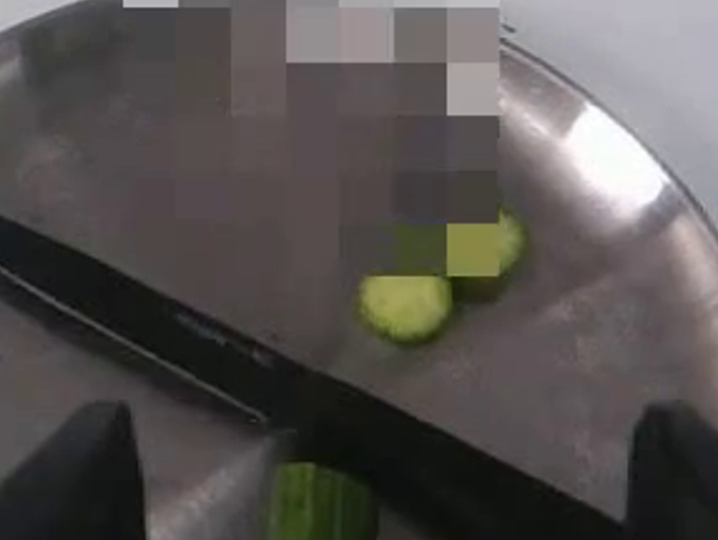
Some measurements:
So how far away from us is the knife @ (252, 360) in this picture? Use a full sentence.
In camera coordinates, the knife @ (252, 360) has a depth of 32.2 cm.
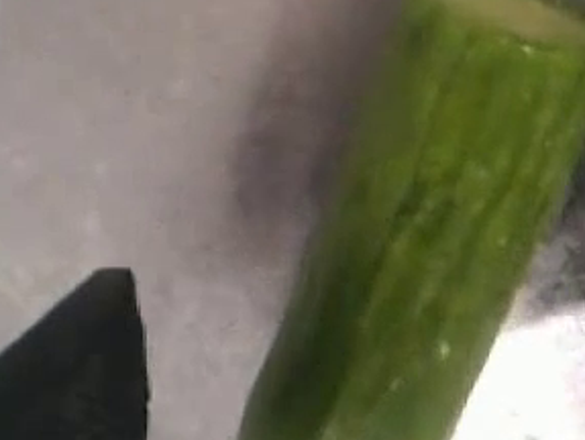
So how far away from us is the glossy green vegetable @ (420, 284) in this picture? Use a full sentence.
In camera coordinates, the glossy green vegetable @ (420, 284) has a depth of 11.1 cm.
